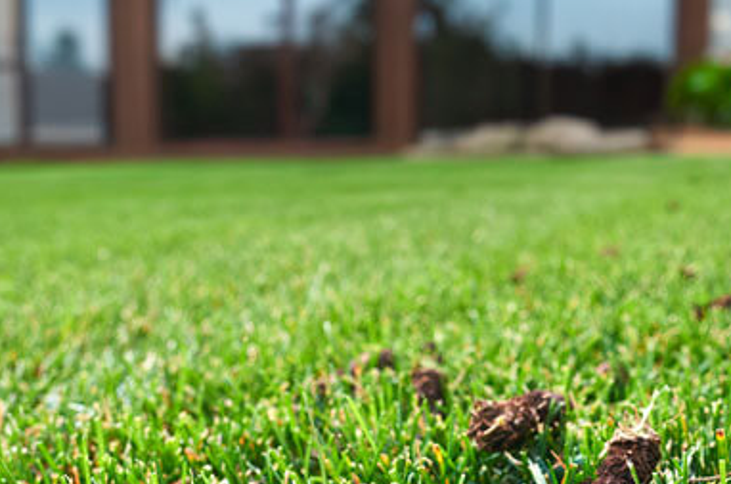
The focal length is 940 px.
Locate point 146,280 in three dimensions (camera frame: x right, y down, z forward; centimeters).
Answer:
(-41, 7, 179)

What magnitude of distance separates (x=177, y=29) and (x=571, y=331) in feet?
38.4

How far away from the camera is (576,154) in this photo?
9.89 m

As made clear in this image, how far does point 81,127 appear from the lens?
12403 mm

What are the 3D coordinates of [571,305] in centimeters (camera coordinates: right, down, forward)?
(28, 9, 126)

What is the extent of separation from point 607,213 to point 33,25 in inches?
441

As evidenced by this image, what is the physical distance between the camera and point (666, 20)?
11041 mm

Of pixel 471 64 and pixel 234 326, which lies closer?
pixel 234 326

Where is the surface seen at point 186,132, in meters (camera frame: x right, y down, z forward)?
(-2.27, -1.39, 12.25)

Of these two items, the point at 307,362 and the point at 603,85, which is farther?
the point at 603,85

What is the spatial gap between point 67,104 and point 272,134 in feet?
8.76

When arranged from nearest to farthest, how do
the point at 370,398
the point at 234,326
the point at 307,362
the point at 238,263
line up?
1. the point at 370,398
2. the point at 307,362
3. the point at 234,326
4. the point at 238,263

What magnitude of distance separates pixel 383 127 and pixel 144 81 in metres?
3.08

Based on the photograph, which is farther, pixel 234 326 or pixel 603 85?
pixel 603 85

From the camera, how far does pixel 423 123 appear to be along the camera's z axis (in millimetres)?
11800

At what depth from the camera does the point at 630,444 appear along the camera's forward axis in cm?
62

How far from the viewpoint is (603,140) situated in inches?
411

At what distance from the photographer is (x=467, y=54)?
1161 centimetres

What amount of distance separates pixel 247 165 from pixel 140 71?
4.49m

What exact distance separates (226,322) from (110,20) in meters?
11.6

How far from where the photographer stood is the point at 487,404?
2.44 ft

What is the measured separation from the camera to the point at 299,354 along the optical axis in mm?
1040

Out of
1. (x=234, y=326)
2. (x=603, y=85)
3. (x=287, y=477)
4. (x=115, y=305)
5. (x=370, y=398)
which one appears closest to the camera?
(x=287, y=477)
